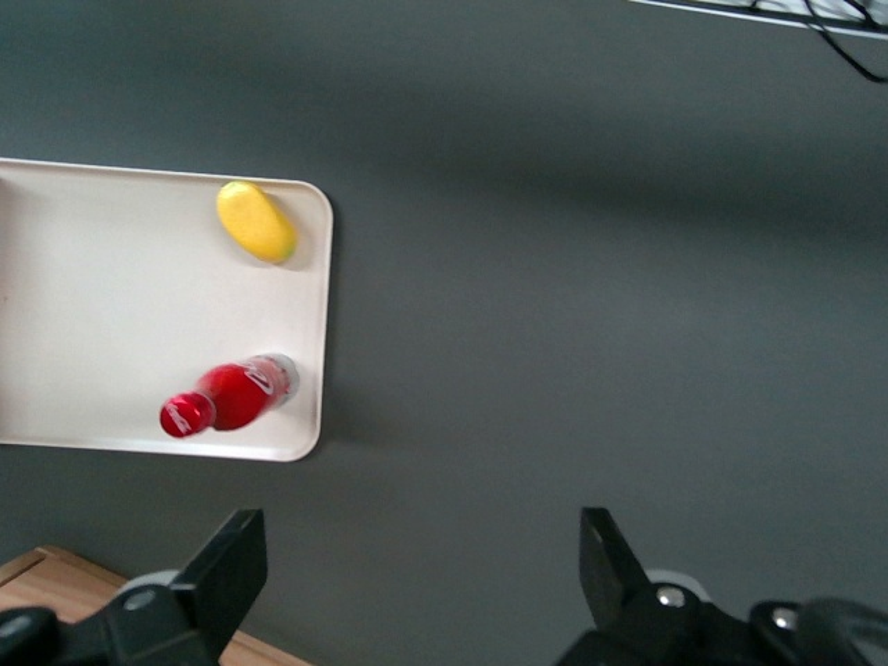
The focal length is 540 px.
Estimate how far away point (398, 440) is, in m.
0.523
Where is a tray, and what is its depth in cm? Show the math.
Pixel: (131, 294)
Opposite edges: (150, 451), (167, 173)
Span in the image = √((167 - 150)² + (451 - 173)²) = 279 px
Real span ≈ 26.7 cm
Depth = focal length · real span / span in the image = 540 · 26.7 / 279 = 51.7 cm
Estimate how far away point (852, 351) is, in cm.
53.4
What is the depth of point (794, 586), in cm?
54.4
